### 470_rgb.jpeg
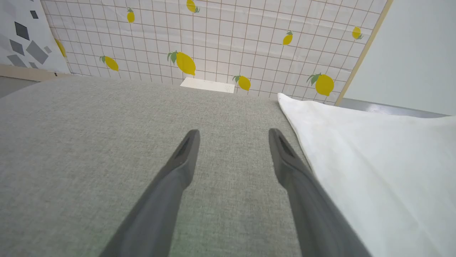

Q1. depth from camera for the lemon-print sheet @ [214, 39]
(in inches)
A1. about 25.8 inches

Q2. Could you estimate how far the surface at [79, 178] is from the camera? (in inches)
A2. about 4.7 inches

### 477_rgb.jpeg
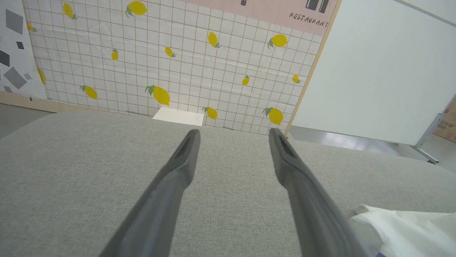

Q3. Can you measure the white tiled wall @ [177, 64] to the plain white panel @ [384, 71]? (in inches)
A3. about 45.4 inches

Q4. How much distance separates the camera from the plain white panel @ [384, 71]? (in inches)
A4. about 38.7 inches

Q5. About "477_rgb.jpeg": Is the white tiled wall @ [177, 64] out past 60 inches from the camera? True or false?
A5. false

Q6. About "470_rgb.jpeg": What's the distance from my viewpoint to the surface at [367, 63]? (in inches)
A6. about 31.6 inches

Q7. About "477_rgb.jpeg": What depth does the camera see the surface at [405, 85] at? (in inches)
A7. about 40.5 inches

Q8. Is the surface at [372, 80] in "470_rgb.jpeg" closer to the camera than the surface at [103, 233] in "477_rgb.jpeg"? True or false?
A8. false

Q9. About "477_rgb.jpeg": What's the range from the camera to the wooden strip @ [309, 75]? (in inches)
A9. about 31.6 inches

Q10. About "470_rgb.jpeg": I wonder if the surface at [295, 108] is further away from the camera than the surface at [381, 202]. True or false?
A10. true

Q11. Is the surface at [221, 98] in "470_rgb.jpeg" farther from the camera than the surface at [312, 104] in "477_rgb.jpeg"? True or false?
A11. false

